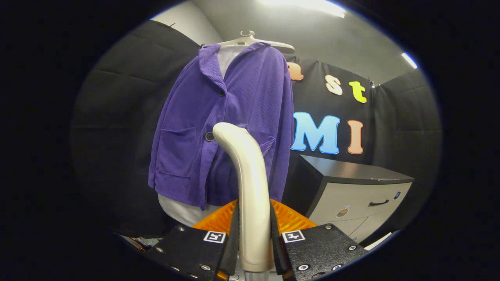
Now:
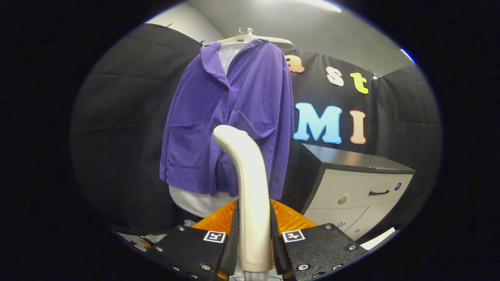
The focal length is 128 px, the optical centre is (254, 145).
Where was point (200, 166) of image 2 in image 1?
[191, 176]
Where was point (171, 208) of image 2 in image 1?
[161, 215]
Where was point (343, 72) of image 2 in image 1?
[342, 81]
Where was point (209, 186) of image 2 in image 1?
[199, 198]
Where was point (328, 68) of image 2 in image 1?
[327, 77]
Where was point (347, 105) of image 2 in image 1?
[345, 114]
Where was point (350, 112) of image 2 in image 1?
[348, 122]
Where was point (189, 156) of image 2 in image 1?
[179, 164]
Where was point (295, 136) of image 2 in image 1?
[292, 146]
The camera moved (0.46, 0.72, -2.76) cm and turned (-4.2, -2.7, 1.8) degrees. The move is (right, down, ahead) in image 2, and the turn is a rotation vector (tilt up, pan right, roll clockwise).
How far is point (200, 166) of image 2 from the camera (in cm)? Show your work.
Match in image 1: (191, 176)
Lens distortion: too large to triangulate
Depth ≈ 31.5 cm
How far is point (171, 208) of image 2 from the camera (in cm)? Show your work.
Match in image 1: (161, 215)
Lens distortion: too large to triangulate
Depth ≈ 81.0 cm
